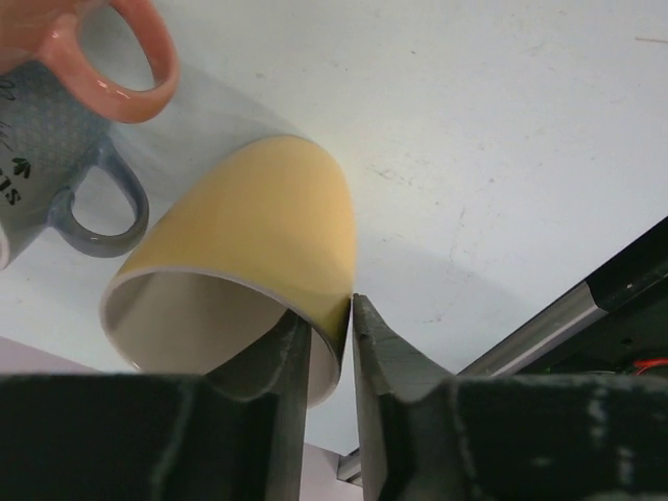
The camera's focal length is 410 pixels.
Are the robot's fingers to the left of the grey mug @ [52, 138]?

Nope

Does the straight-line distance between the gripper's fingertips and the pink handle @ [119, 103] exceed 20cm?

Nope

